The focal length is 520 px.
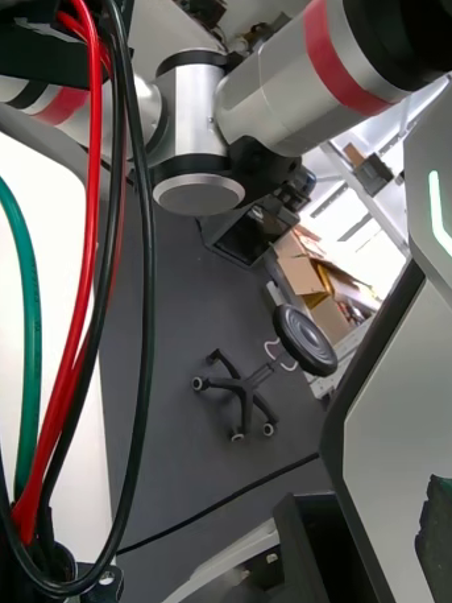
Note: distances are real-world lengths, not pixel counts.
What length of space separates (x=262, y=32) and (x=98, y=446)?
282.4 cm

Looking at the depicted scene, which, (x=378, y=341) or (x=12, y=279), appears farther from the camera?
(x=12, y=279)

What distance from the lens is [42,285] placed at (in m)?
0.690

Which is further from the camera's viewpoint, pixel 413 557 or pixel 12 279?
pixel 12 279

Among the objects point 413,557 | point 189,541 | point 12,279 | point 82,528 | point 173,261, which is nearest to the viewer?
point 413,557

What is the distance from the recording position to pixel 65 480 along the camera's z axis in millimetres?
533

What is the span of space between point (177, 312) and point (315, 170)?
1.103 meters

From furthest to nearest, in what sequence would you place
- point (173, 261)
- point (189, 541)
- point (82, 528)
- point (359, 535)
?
point (173, 261) > point (189, 541) > point (82, 528) > point (359, 535)

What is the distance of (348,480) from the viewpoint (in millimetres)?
216

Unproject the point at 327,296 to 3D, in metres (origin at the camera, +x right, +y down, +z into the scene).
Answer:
(0.528, -0.032, 2.732)

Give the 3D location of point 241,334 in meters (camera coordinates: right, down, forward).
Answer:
(0.078, 0.162, 2.648)

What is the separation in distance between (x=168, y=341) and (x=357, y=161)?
120.6 centimetres

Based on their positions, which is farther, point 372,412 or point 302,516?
point 302,516

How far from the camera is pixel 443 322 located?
17.9cm

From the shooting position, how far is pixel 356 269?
9.836 ft

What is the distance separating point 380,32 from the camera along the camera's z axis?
274 mm

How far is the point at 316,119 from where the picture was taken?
336mm

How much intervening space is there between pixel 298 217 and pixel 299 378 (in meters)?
0.865

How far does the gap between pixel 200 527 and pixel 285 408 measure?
0.823 m

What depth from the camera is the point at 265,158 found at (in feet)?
1.246

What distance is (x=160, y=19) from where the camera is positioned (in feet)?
5.431

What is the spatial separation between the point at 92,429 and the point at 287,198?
7.649ft

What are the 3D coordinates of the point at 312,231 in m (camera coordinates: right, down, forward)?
(0.497, -0.405, 2.968)
